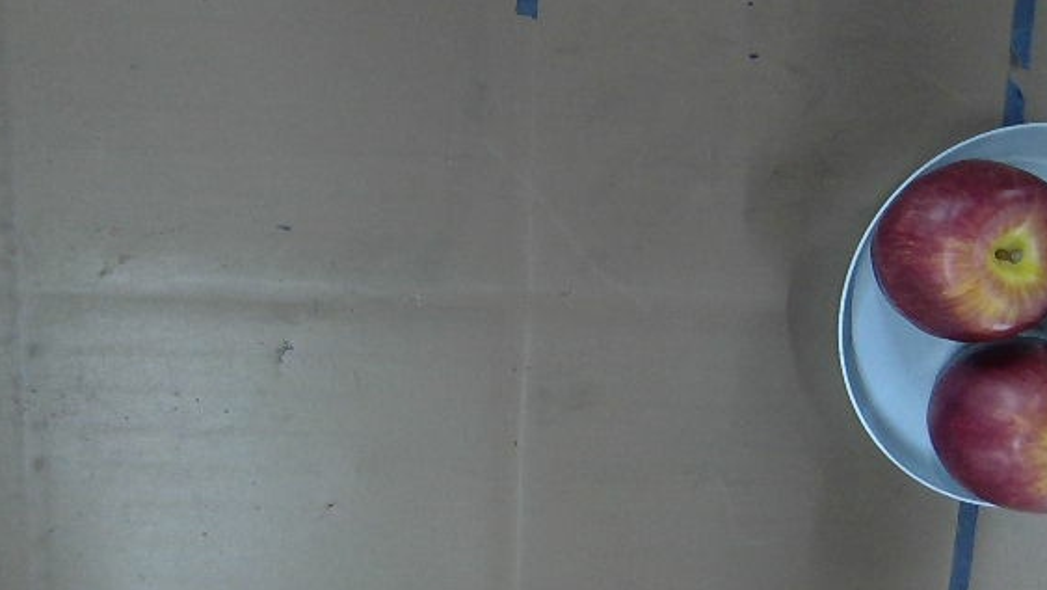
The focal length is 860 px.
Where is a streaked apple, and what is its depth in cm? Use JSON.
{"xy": [977, 248], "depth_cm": 35.5}
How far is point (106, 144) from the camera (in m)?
0.415
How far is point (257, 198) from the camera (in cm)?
42.0
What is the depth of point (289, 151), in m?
0.416
